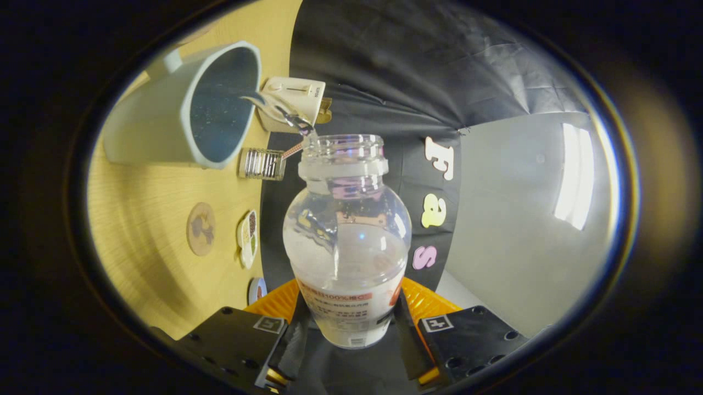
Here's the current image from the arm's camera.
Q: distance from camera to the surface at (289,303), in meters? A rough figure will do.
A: 0.09 m.
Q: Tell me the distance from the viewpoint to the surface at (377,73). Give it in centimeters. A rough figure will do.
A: 69 cm.
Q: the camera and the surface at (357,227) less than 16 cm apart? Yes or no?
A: Yes.
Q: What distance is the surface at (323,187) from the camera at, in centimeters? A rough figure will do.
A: 8 cm.
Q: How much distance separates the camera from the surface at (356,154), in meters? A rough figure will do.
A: 0.07 m.
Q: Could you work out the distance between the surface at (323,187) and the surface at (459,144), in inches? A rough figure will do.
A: 68 in.
